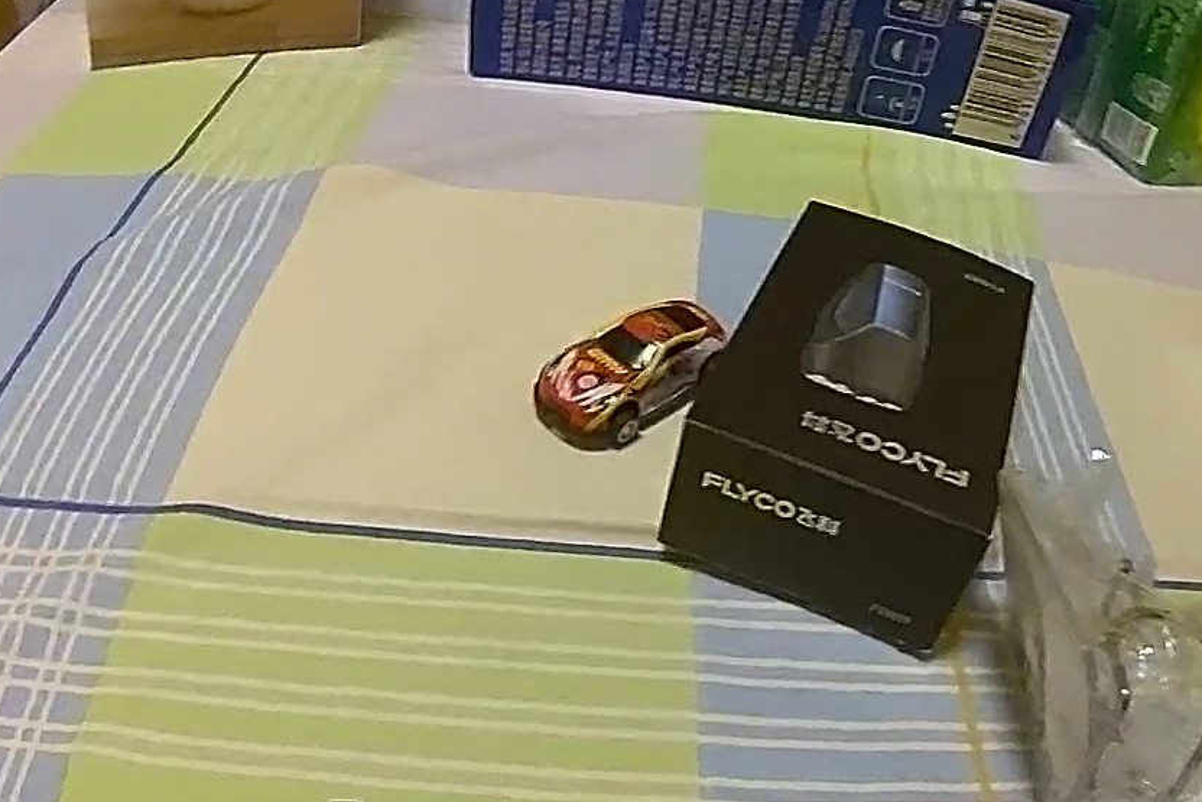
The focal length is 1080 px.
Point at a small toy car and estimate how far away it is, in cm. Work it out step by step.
Location: (624, 377)
Endpoints: (600, 332), (664, 413)
Size in the image = √((664 - 600)² + (413 - 332)²) = 103 px
True size ≈ 3.0 cm
Depth = focal length · true size / size in the image = 1080 · 3.0 / 103 = 31.5 cm
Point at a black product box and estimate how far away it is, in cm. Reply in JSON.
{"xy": [841, 448], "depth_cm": 25.9}
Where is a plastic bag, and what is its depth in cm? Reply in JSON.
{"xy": [1130, 677], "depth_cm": 21.9}
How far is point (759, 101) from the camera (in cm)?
46.8
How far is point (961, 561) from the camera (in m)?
0.257
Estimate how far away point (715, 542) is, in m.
0.277
